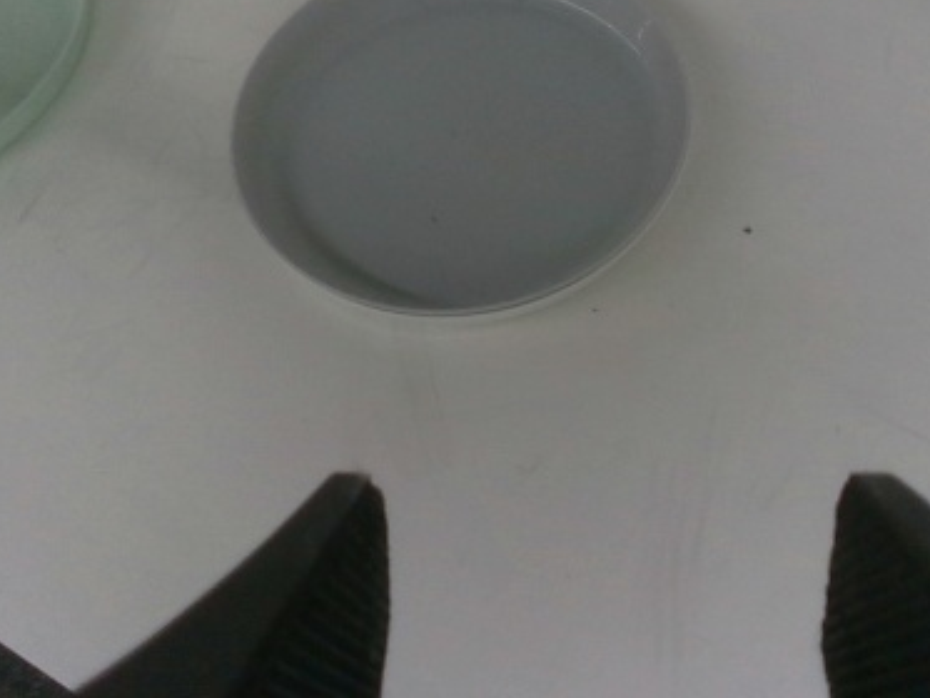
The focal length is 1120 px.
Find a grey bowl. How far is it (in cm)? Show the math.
Location: (462, 115)
Edge pixels: (235, 129), (686, 129)
Size in pixels = 686 - 235 = 451 px
True size ≈ 18.3 cm
Distance from the camera = focal length * true size / size in pixels = 1120 * 18.3 / 451 = 45.4 cm
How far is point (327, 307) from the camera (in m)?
0.436
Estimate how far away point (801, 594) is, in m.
0.361
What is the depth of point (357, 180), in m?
0.459
